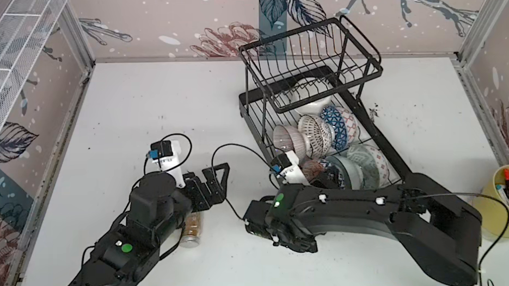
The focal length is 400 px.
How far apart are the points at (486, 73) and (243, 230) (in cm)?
84.8
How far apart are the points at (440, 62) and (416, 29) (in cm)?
13.2
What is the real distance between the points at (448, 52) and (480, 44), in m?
0.101
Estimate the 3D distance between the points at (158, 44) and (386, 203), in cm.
91.1
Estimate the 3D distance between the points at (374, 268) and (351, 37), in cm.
51.6
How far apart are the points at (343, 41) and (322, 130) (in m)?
0.233
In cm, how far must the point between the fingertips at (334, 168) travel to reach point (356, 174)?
7.4
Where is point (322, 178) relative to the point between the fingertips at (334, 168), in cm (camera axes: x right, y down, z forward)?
-4.1, -0.1, -9.3
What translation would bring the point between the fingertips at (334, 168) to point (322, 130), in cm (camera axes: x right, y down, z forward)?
-1.2, -7.3, 8.3
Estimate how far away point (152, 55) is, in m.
1.275
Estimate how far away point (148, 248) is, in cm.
62.0
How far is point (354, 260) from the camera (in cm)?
84.6
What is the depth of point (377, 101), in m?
1.125
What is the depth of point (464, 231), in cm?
50.5
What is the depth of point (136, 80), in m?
1.212
